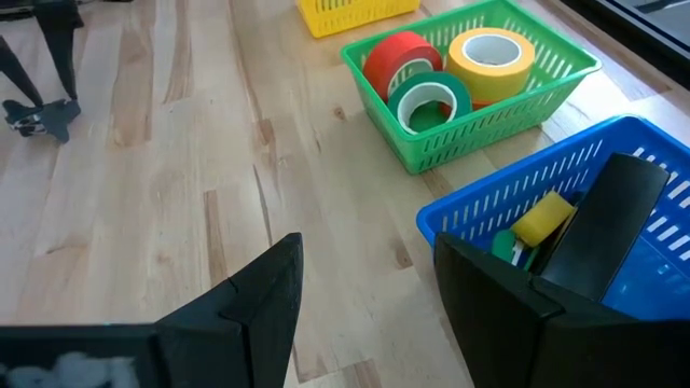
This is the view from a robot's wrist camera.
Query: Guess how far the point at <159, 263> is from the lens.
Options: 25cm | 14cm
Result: 25cm
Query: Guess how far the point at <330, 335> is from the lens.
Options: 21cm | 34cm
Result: 21cm
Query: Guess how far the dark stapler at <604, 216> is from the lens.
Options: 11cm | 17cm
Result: 17cm
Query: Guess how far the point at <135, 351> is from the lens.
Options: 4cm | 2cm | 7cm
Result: 4cm
